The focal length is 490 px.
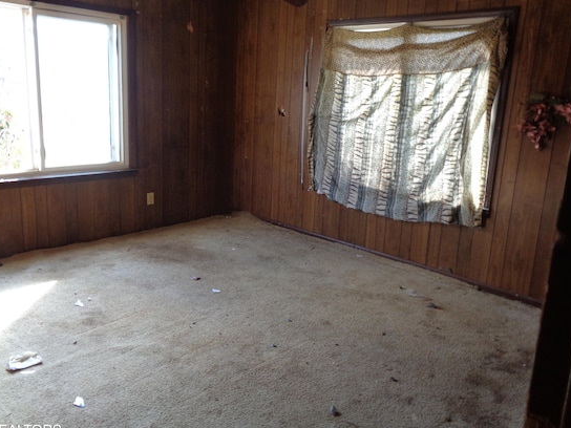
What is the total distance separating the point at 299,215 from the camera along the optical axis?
15.9 feet

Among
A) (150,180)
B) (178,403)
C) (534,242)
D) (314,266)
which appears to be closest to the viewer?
(178,403)

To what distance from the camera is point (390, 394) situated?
90.9 inches

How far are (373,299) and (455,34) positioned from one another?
200 cm

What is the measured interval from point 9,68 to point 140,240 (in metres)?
1.72

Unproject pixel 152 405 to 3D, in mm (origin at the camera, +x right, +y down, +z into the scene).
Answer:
(-581, 838, 2154)

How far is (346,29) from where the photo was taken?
4.13 metres

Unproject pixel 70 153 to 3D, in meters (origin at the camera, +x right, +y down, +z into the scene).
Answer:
(-1.84, -0.52, 4.17)

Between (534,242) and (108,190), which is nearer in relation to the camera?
(534,242)

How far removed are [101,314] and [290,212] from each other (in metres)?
2.36

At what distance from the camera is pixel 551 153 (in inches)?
124

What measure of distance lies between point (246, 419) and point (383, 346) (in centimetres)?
98

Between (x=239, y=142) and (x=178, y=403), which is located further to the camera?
(x=239, y=142)

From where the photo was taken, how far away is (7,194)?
3761 millimetres

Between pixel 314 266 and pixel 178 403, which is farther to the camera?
pixel 314 266

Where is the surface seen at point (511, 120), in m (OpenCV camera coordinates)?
(1.56, -0.65, 3.31)

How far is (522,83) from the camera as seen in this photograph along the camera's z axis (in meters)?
3.22

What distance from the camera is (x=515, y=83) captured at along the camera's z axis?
3.25 metres

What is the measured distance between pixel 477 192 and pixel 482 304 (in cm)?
80

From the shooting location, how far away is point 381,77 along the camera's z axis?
3931mm

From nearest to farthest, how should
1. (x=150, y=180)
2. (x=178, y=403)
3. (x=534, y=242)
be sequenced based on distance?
(x=178, y=403) → (x=534, y=242) → (x=150, y=180)

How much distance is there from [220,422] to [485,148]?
2.55m

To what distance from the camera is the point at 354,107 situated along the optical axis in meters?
4.17
